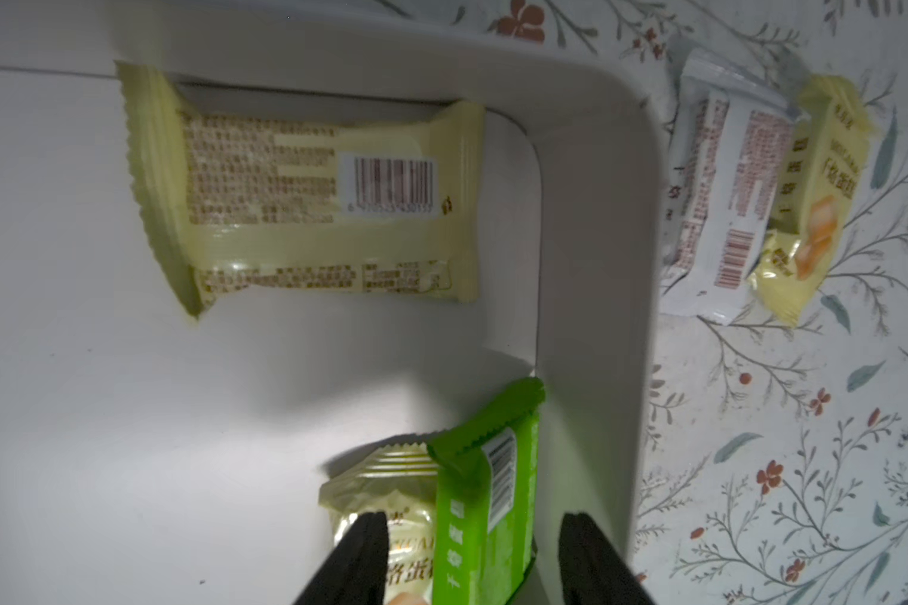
Are you pointing at the storage box at (135, 475) closely enough that the miss is under 5 cm? Write 1 for yes and 0 for no.
0

How far are the pincers' tips from the green packet at (482, 455)?
2 cm

how far ahead of the gripper tips is the white packet at (733, 129) along its axis
9 cm

Is the storage box at (135, 475) beyond where the jaws end up after a 4 cm advance along their pointing direction? Write 1 for yes and 0 for no.
0

Quick one: lateral offset from the jaws to the white packet at (733, 129)?
9 cm right

